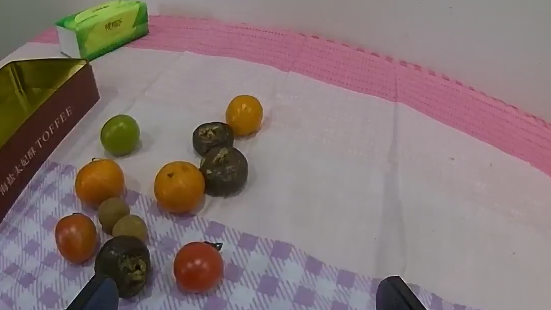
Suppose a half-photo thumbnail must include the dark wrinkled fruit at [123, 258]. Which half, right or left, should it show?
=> Left
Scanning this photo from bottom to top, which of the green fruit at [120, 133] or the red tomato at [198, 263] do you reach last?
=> The green fruit
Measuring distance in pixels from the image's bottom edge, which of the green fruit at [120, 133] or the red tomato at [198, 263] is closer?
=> The red tomato
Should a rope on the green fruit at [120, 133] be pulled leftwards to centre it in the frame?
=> No
